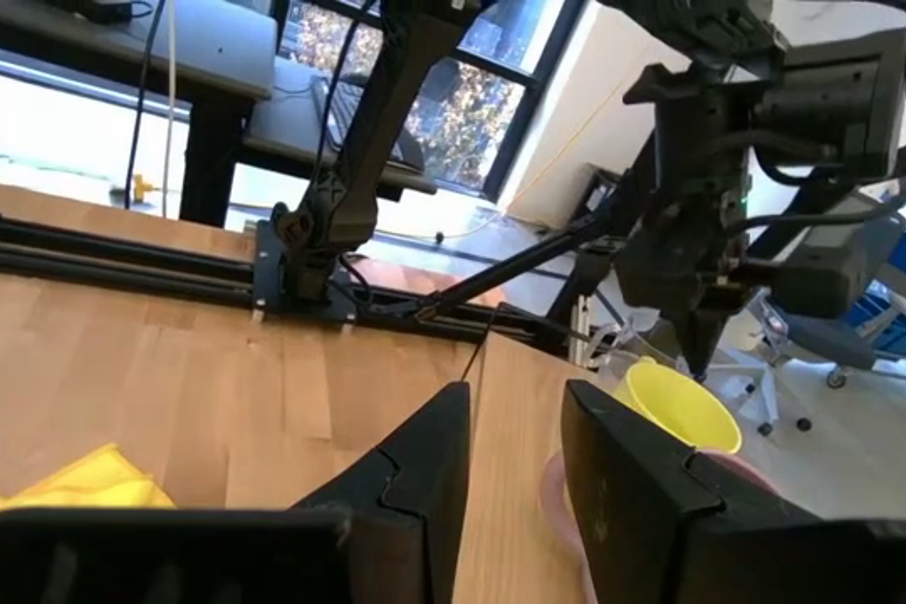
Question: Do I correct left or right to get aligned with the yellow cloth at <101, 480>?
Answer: Left.

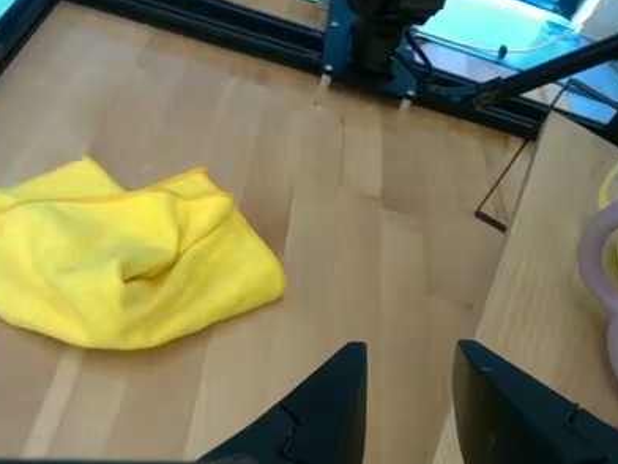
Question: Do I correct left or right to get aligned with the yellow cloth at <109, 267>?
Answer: Left.

